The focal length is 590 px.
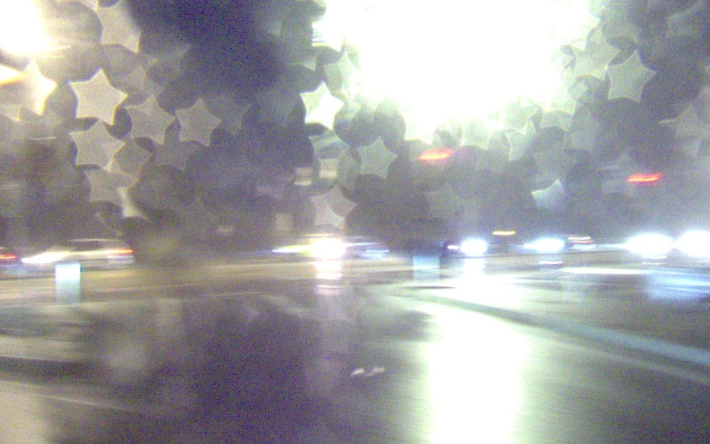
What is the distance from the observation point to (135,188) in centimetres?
4963

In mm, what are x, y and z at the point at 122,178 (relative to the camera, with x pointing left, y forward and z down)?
(19997, 52055, -3611)

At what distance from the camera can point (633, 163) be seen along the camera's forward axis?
68.9 feet

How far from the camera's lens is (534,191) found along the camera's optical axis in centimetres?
6752

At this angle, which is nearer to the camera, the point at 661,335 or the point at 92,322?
the point at 661,335

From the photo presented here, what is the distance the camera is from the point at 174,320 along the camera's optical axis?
11323mm

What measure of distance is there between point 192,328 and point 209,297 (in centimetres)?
598

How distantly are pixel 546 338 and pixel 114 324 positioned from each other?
6.84m

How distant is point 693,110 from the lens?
1830 cm

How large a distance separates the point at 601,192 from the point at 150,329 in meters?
17.1

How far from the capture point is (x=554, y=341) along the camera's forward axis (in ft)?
25.2

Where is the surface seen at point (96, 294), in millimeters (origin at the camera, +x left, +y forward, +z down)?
(7355, 17178, 2022)

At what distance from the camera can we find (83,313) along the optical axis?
11.5 metres

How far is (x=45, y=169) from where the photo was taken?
29.2ft

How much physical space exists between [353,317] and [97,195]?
1976 inches

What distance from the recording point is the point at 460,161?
50.6 feet

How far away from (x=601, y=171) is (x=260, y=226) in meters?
34.6

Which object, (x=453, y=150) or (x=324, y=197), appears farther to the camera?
(x=324, y=197)

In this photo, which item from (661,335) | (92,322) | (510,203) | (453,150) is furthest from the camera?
(510,203)

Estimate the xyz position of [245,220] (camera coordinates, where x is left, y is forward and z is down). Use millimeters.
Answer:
(9434, 51742, -82)

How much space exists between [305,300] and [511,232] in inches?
2221

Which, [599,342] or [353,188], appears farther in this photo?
[353,188]

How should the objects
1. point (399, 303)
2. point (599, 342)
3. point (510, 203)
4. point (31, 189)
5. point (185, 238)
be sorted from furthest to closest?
point (510, 203)
point (185, 238)
point (399, 303)
point (31, 189)
point (599, 342)
